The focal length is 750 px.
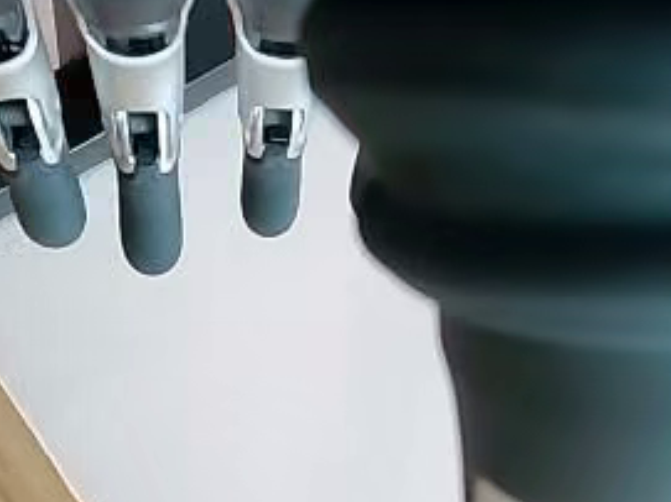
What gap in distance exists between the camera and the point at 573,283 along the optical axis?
1.98 inches

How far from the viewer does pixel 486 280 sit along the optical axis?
0.053 metres

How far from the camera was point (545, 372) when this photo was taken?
0.053 meters

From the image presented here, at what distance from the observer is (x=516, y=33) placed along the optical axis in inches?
1.88

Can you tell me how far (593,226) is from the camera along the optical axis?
0.050 meters

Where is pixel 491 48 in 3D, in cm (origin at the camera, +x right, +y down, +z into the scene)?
(0.9, -1.2, 4.8)

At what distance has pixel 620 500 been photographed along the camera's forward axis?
54 mm

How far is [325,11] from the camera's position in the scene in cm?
5.7

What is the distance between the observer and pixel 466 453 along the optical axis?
0.061 metres

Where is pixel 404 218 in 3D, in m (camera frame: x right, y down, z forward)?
(0.005, -0.002, 0.057)

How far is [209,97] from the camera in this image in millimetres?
230

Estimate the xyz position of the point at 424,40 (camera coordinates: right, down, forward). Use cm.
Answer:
(0.5, -1.3, 5.0)
